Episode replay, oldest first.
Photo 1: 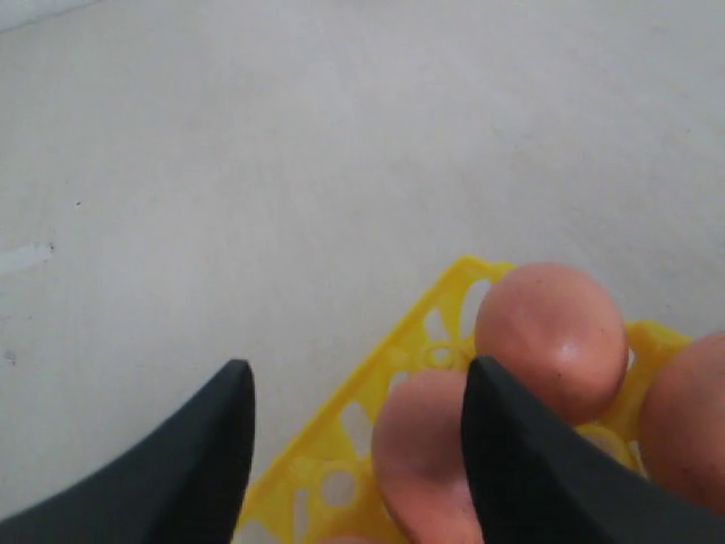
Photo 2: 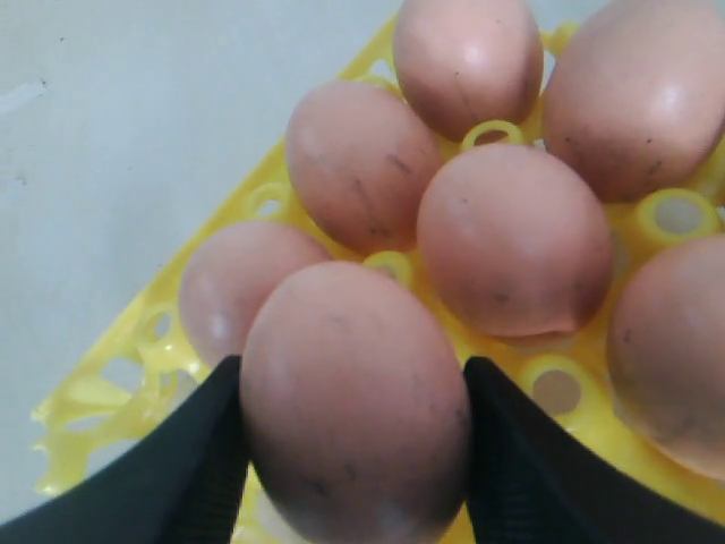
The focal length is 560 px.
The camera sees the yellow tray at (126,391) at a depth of 18.7 cm.
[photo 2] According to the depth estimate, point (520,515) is 8.5 cm from the camera.
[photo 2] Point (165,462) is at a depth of 8.1 cm.
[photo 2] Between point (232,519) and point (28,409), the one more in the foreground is point (232,519).
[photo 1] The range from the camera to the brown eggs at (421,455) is 13.5 cm.
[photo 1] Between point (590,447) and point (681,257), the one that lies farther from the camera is point (681,257).
